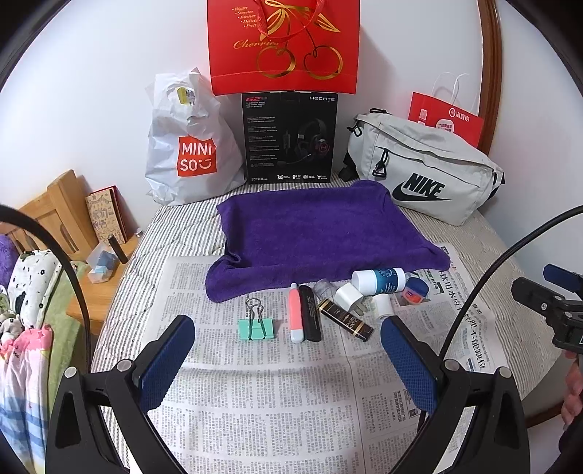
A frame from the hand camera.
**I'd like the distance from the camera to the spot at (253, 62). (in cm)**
It's 32.8 centimeters away.

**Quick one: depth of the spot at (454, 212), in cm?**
Roughly 41.0 centimeters.

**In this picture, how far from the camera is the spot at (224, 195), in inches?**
I'd say 20.2 inches.

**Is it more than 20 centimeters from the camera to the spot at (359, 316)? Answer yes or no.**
yes

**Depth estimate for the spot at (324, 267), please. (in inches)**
It's roughly 12.0 inches from the lens.

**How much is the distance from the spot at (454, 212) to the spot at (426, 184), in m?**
Around 0.102 meters, point to point.

